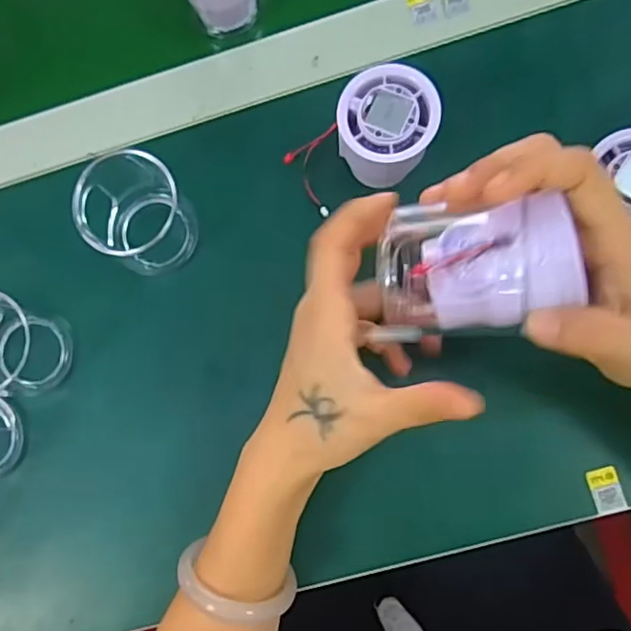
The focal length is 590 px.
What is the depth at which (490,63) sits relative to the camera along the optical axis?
38.1cm

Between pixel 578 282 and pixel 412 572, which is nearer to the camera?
pixel 578 282

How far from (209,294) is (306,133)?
0.377 feet

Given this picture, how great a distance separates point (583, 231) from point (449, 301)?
56 mm

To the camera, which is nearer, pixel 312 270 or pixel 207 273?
pixel 312 270

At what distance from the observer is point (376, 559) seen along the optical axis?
1.096 feet

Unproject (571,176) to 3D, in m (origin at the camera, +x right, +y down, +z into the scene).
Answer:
(0.092, -0.050, 0.227)

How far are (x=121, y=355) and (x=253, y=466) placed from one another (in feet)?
0.43

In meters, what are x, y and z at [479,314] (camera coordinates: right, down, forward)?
(0.066, 0.000, 0.246)

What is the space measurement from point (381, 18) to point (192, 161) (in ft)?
0.49

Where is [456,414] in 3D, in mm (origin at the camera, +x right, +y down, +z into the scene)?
(53, 38, 226)

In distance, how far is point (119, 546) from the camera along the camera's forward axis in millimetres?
355

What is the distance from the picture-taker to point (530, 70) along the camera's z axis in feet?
1.27

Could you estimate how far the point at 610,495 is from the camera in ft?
1.12

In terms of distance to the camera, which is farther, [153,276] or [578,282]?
[153,276]

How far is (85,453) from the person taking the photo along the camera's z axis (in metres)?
0.36

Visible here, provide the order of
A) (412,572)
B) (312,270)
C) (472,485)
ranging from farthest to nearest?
(412,572), (472,485), (312,270)

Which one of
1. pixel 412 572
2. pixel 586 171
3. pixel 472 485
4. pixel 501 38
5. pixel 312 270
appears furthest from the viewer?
pixel 412 572

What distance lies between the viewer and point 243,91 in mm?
397

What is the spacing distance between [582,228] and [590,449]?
0.16 meters

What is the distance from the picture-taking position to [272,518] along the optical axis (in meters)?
0.28

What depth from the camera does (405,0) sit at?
0.39 m

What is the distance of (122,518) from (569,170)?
1.014 ft
